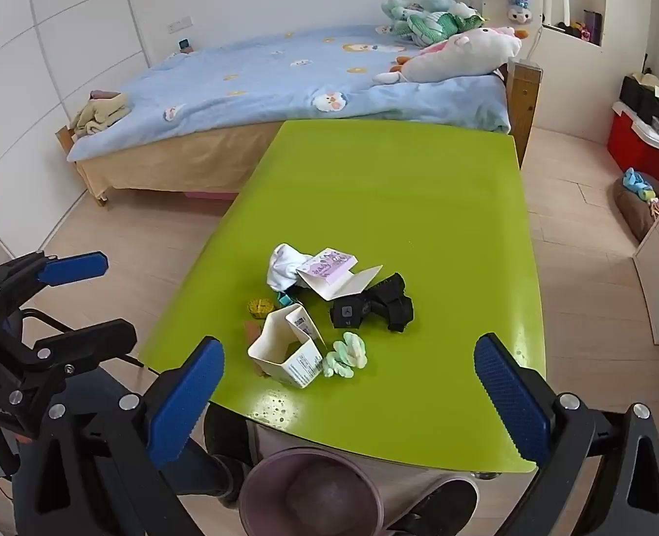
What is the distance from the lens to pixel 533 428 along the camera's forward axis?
6.0 cm

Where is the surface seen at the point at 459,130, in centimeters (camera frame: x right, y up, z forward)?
(25.6, 27.2, 51.4)

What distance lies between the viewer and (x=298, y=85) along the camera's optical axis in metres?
0.720

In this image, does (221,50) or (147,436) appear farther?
(221,50)

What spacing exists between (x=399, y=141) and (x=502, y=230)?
0.865 feet

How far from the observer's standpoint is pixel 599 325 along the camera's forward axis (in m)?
0.575

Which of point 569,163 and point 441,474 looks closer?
point 441,474

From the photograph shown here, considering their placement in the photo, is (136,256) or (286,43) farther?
(286,43)

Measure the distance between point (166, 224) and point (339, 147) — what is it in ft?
3.037

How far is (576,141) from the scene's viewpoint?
3.633 ft

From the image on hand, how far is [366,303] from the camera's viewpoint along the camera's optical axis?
0.944ft

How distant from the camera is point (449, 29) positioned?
863mm

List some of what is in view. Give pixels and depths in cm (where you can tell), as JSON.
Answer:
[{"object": "white sock", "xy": [285, 265], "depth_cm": 29.7}, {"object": "open white carton", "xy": [289, 348]}, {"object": "mauve bin", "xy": [311, 500], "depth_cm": 46.3}, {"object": "blue quilt", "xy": [274, 79], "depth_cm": 83.6}, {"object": "green table", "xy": [396, 182], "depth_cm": 44.0}]

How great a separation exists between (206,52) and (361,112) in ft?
5.188

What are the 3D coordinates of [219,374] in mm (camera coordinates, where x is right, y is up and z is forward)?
(-43, -41, 106)

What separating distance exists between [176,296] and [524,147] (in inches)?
27.84

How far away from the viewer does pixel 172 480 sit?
0.290 m

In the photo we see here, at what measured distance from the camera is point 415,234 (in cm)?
37.1
